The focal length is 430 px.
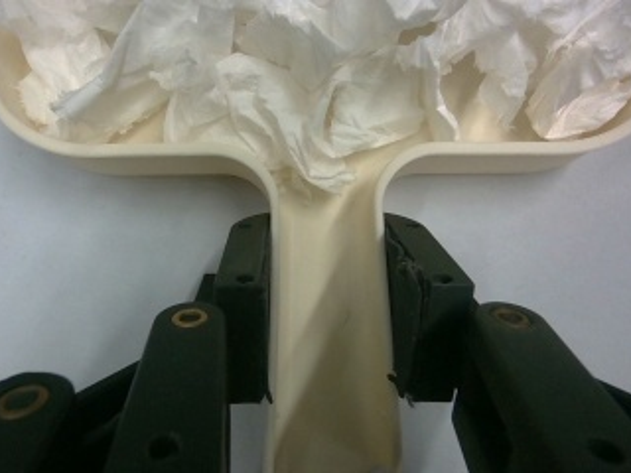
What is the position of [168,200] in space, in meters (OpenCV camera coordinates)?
(-0.042, -0.010, 0.119)

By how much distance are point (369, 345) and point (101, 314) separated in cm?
7.1

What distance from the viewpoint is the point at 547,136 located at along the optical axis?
101 mm

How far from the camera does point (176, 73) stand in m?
0.092

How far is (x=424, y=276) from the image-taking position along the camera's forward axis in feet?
0.240

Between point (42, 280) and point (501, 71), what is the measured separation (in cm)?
12.7

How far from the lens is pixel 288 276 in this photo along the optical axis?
94 mm

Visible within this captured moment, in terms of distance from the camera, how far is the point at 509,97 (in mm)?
99

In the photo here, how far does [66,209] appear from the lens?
118 mm

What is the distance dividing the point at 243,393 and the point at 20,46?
96mm

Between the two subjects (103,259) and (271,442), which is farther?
(103,259)

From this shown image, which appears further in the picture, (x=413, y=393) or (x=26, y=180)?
(x=26, y=180)

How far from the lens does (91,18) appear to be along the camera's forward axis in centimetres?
9.8

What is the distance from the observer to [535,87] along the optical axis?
4.00 inches

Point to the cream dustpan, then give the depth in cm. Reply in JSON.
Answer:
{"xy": [330, 326], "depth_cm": 9.1}

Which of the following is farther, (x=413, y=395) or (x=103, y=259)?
(x=103, y=259)

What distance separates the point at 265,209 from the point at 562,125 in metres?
0.071

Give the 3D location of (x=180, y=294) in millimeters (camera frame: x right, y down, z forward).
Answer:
(-36, 16, 112)
